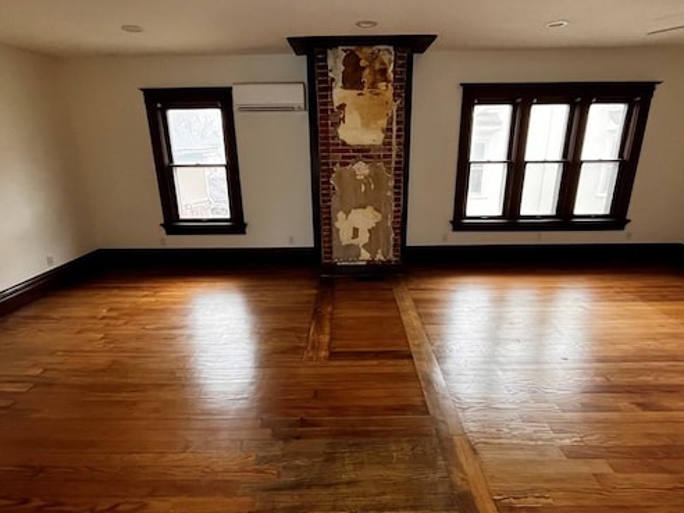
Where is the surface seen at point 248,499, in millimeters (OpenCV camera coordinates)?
(-429, 1117, 1767)

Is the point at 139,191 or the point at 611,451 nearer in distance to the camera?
the point at 611,451

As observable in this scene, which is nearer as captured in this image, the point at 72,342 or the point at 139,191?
the point at 72,342

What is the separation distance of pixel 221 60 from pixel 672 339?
516 centimetres

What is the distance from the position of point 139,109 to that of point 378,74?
2.87 meters

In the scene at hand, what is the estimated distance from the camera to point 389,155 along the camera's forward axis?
4032mm

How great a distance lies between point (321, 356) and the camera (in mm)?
2882

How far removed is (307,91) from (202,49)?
3.84 feet

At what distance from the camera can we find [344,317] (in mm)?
3482

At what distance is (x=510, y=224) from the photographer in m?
4.70

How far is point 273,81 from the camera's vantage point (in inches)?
171

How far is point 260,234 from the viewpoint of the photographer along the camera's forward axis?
488 cm

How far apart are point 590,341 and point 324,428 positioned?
7.47ft

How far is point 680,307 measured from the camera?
11.6ft

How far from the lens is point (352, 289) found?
13.5 ft

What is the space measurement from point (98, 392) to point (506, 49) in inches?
196

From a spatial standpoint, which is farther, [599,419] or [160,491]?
[599,419]

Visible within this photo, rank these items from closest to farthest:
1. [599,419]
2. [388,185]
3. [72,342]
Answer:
[599,419]
[72,342]
[388,185]

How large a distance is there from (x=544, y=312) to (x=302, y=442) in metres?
2.60

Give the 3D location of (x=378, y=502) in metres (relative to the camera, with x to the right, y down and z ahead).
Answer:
(0.17, 1.11, 1.73)

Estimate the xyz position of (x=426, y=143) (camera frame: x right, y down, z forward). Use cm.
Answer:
(102, -137, 450)

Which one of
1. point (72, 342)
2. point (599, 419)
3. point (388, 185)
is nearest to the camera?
point (599, 419)

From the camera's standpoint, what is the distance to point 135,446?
2080 millimetres
